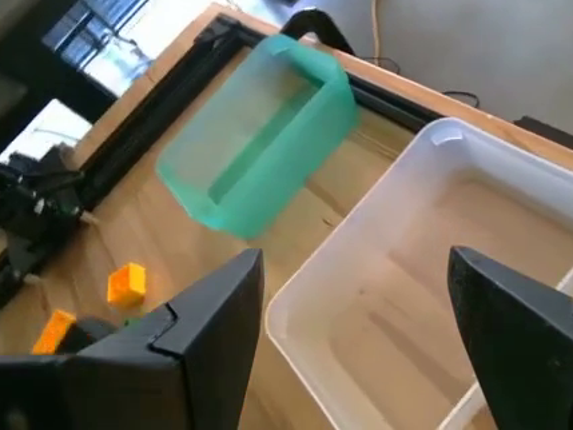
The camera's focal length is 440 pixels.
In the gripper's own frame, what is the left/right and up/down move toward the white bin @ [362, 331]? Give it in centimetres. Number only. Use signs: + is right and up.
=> [2.0, -15.1]
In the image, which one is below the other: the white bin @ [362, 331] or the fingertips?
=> The white bin @ [362, 331]
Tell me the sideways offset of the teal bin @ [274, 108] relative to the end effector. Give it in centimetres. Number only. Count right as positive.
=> -6.2
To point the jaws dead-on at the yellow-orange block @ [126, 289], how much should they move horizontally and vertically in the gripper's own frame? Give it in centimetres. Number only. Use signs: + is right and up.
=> [-20.5, -18.8]
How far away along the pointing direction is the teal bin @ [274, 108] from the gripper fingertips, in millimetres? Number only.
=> 392
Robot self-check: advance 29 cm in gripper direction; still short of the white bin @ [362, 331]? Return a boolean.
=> False
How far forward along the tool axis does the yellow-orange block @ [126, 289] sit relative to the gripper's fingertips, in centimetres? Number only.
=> 27.3
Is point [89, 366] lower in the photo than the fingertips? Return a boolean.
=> True
